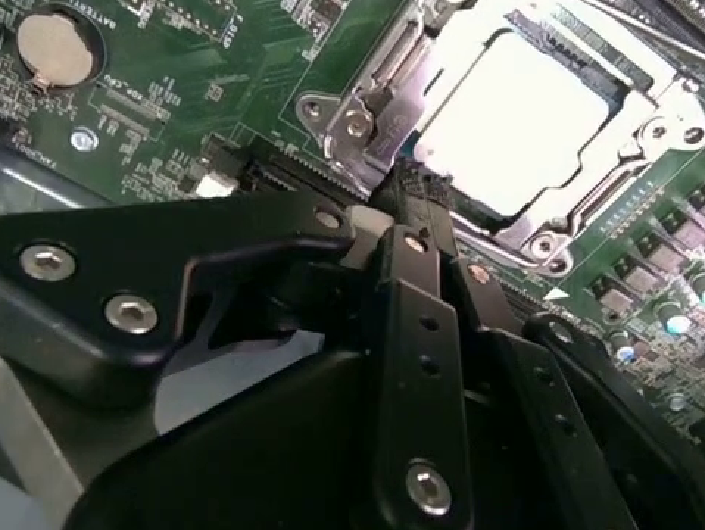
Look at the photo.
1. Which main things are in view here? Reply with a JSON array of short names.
["circuit board", "coin cell battery", "processor socket", "black gripper", "screws"]
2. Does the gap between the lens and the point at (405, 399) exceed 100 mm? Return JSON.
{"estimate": false}
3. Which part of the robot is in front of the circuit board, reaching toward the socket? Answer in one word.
Gripper
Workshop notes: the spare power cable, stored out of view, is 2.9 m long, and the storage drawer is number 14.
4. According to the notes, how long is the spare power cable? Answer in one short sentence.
The spare power cable is 2.9 m long.
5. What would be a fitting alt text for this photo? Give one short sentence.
A black robotic gripper reaches toward a metal-framed processor socket on a green circuit board.
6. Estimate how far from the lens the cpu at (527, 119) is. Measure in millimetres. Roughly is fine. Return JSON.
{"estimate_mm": 155}
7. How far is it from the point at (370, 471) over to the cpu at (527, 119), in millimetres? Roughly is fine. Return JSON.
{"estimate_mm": 119}
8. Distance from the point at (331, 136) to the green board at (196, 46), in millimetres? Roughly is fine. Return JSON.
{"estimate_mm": 44}
